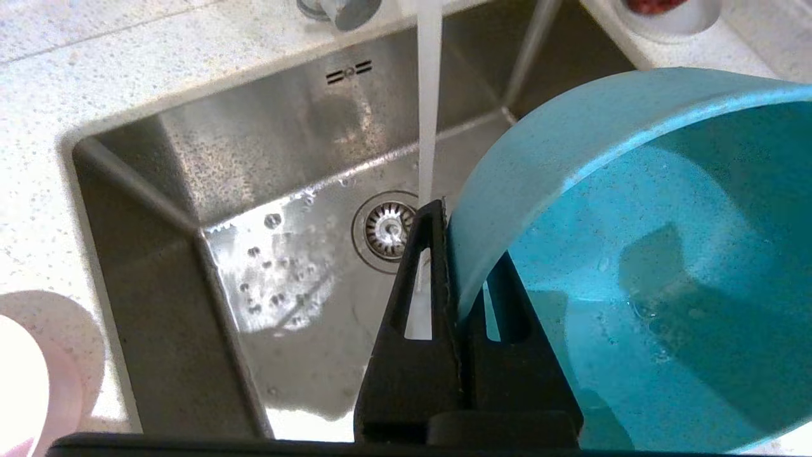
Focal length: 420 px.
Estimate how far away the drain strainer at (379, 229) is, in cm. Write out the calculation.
True size ≈ 11.0 cm
Edges: (368, 265), (393, 191)
Size in the image = sqrt((393 - 368)^2 + (265 - 191)^2) = 78 px
Distance = focal length * true size / size in the image = 420 * 11.0 / 78 = 59.2 cm
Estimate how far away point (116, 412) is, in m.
0.266
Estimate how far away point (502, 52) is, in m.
0.505
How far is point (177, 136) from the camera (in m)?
0.392
